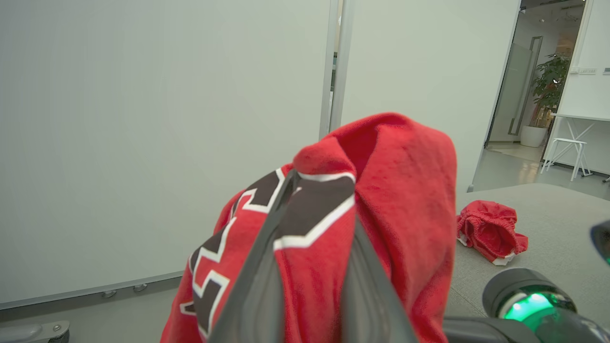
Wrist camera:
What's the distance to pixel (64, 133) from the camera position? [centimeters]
around 52.0cm
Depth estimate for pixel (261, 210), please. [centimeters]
around 9.4cm
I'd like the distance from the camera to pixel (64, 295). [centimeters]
around 60.8cm
